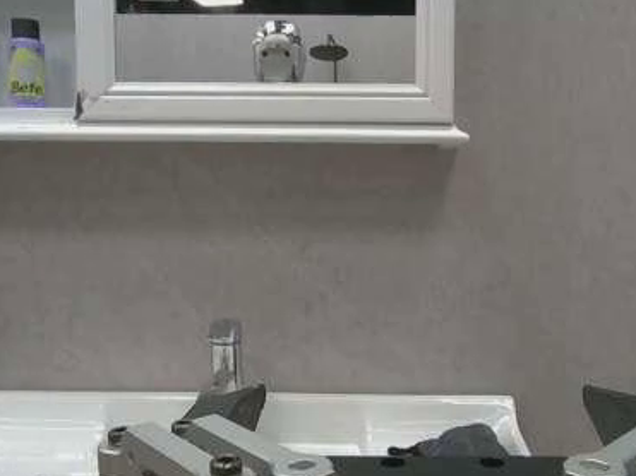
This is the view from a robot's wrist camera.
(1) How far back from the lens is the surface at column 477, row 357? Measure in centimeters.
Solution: Approx. 96.6 cm.
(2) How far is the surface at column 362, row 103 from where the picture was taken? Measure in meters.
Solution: Approx. 0.842 m.
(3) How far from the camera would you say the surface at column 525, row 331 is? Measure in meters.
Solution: Approx. 0.956 m.
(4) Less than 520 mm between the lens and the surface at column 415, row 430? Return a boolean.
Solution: False
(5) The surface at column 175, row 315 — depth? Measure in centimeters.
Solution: Approx. 100.5 cm.
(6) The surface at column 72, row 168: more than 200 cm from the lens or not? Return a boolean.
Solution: False
